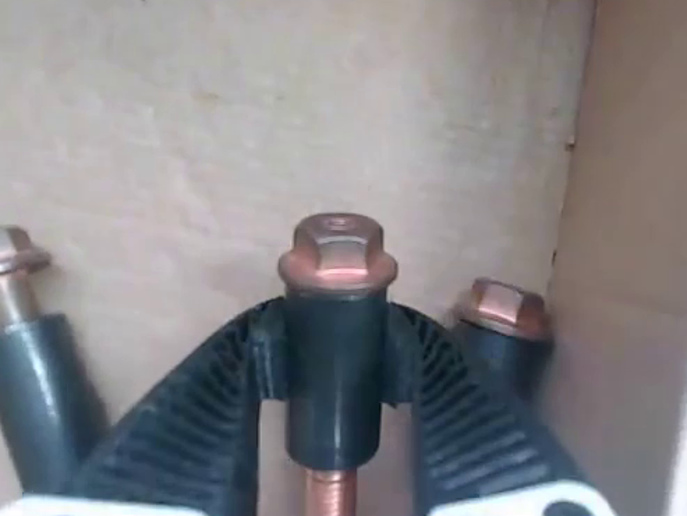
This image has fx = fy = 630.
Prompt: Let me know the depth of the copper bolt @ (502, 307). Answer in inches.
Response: Approximately 5.7 inches.

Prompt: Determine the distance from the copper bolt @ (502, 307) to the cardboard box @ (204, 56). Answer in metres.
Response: I get 0.098 metres.

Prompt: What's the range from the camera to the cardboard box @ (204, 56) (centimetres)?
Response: Roughly 16.4 centimetres from the viewpoint.

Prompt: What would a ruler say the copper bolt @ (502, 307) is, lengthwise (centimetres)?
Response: Somewhere around 2.1 centimetres.

